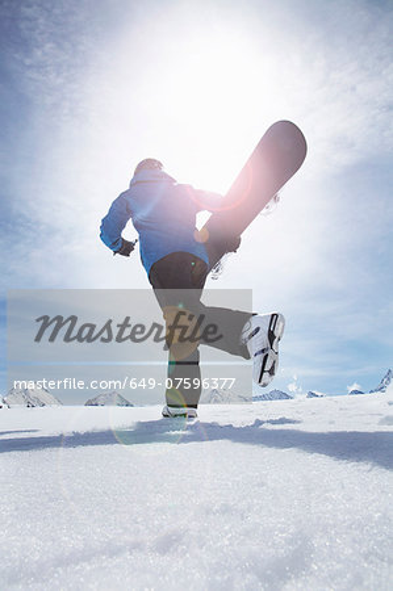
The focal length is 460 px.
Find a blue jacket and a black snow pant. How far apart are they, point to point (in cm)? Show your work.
Blue jacket: pixel (158, 217), depth ≈ 231.8 cm
Black snow pant: pixel (192, 319), depth ≈ 212.2 cm
Difference in the image plane ≈ 53.1 cm
Depth difference = 231.8 - 212.2 = 19.6 cm
Total distance = √(difference in the image plane² + depth difference²) = √(53.1² + 19.6²) = 56.6 cm
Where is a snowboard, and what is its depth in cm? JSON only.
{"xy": [254, 187], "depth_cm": 246.0}
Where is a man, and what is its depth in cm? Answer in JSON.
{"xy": [187, 281], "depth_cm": 217.7}
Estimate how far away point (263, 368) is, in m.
1.975
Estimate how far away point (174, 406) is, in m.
2.061
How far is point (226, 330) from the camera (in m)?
2.135
